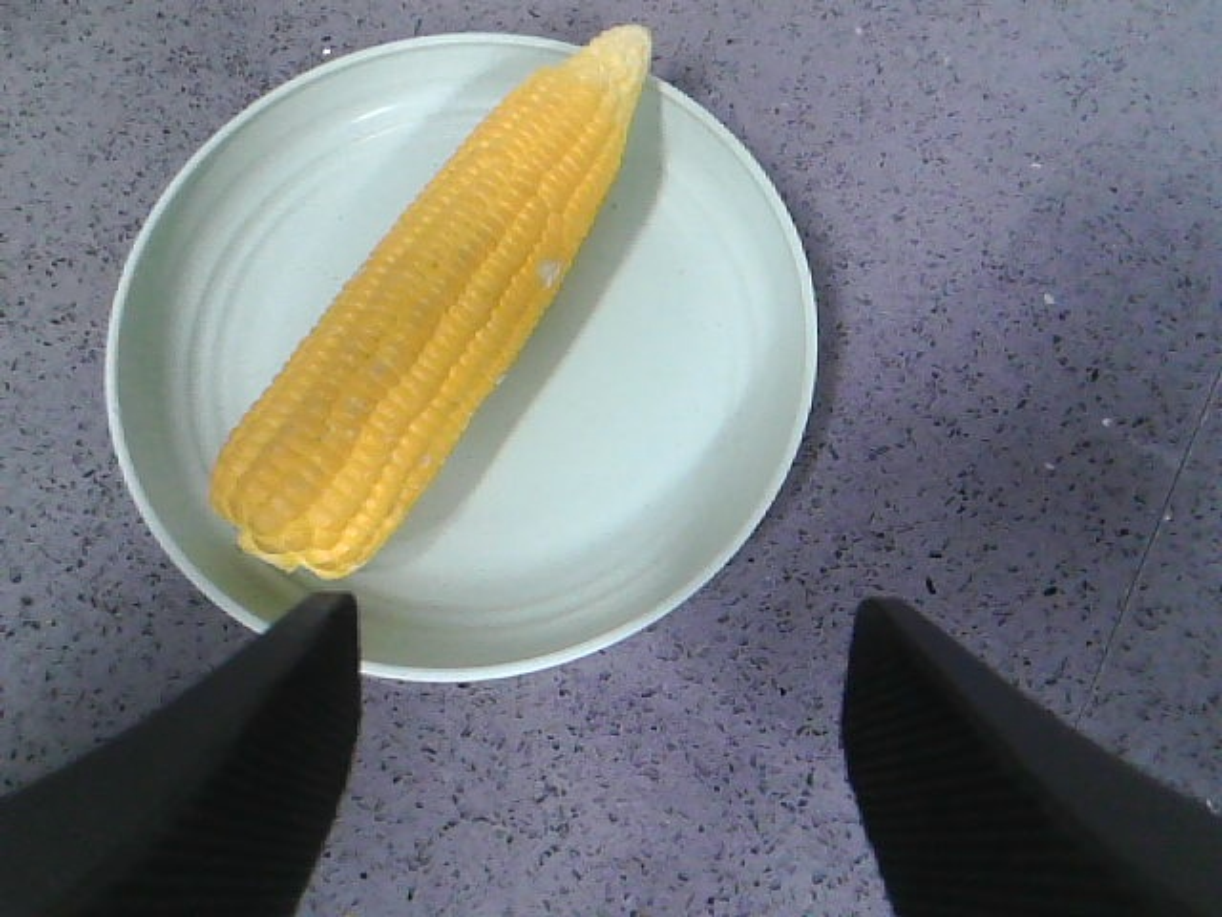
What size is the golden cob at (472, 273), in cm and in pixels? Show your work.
Actual size: about 18.0 cm
Edge pixels: (256, 555), (650, 44)
Size in pixels = sqrt((650 - 256)^2 + (555 - 44)^2) = 645 px
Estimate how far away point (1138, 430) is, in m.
0.28
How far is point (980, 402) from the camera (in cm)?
28.6
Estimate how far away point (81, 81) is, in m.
0.32
